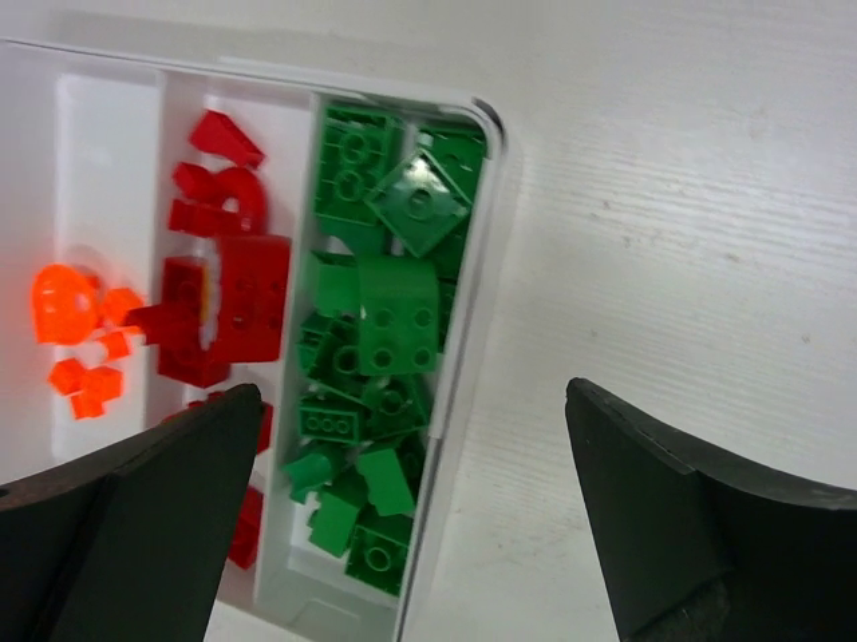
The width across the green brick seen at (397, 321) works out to 3 centimeters.
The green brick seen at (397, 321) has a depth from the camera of 21 centimeters.
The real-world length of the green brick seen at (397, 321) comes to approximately 5 centimeters.
